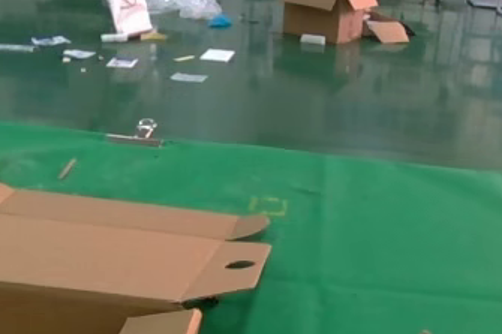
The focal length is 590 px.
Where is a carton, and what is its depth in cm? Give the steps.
Location: (322, 11)
Opposite edges: (285, 10), (363, 16)
Span in pixels = sqrt((363 - 285)^2 + (16 - 10)^2) = 78 px
True span: about 51.5 cm
Distance = focal length * true span / span in pixels = 590 * 51.5 / 78 = 389.6 cm
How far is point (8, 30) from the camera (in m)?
3.505
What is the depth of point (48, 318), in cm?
39.8
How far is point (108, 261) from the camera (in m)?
0.459
